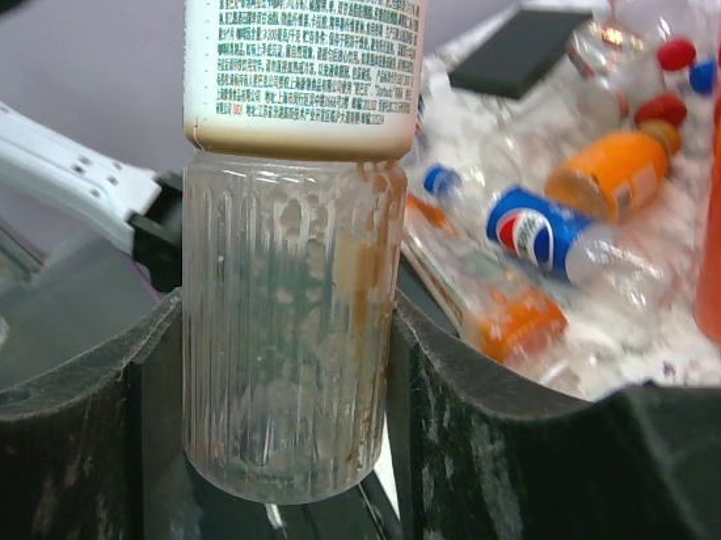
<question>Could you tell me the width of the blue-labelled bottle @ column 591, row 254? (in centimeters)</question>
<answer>4.9</answer>
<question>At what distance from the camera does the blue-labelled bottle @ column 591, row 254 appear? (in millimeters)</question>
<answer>365</answer>
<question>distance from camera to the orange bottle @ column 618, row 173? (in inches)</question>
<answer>15.7</answer>
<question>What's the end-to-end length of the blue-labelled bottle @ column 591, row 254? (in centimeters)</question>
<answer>23.1</answer>
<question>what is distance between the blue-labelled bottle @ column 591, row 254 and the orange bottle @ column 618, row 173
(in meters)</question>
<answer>0.081</answer>
